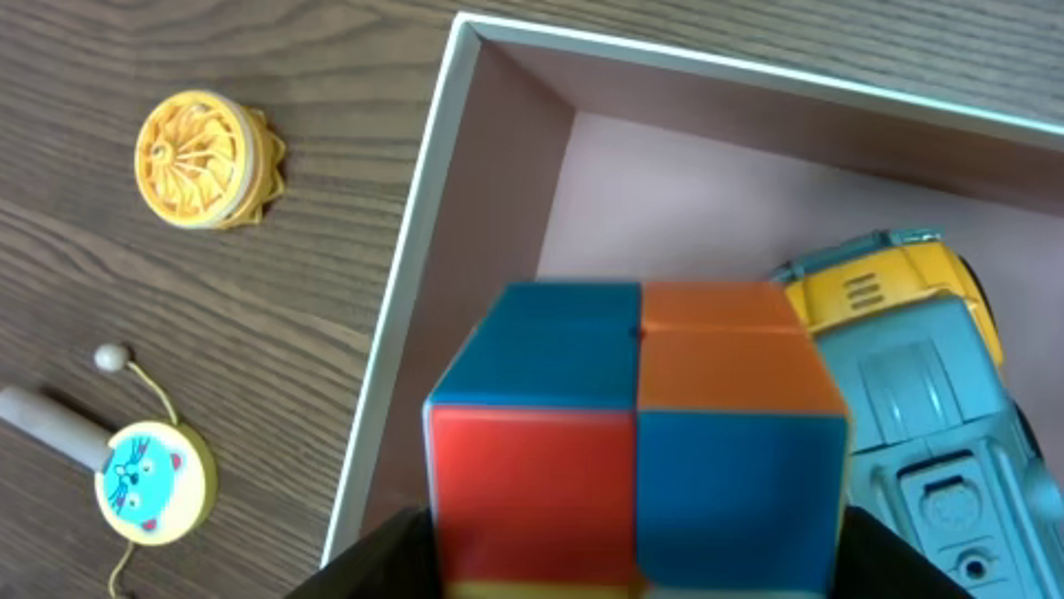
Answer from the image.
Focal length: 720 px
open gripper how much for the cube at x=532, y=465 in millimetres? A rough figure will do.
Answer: 24 mm
